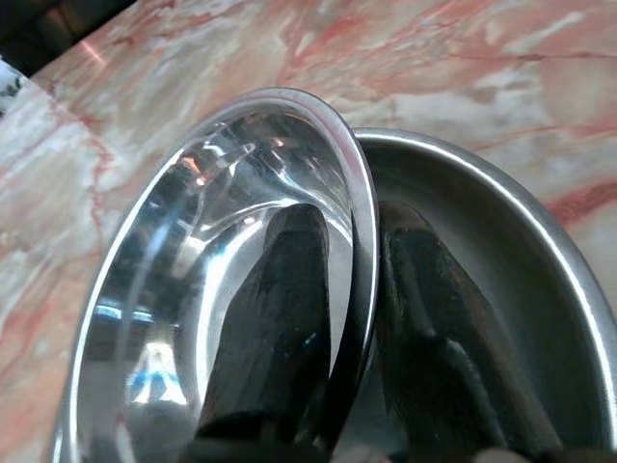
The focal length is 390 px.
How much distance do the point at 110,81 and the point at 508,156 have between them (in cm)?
51.6

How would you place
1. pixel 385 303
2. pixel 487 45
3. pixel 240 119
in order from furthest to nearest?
pixel 487 45 > pixel 240 119 > pixel 385 303

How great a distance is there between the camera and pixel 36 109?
63.8 centimetres

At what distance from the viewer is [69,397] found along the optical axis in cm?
14.9

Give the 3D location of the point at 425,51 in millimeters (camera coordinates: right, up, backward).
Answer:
(70, 107, -235)

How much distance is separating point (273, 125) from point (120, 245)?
3.66 inches

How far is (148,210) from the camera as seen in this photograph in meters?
0.175

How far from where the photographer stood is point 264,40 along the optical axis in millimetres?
350

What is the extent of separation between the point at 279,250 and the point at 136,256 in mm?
129

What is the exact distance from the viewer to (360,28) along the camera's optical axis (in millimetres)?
285

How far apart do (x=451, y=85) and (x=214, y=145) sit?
5.21 inches

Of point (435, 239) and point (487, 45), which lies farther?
point (487, 45)

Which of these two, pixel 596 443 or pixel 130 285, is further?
pixel 130 285

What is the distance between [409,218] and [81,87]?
64.4cm

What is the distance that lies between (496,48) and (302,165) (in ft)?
0.474

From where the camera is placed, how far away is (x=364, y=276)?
2.86 inches

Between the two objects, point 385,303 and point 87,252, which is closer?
point 385,303

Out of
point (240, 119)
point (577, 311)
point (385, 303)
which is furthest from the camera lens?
point (240, 119)

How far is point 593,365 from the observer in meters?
0.088

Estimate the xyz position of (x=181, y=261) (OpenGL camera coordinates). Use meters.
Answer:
(-0.059, -0.015, -0.180)

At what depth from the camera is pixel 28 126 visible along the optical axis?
603 millimetres

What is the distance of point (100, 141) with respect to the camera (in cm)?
40.8

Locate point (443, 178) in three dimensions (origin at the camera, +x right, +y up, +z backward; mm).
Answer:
(54, 20, -156)
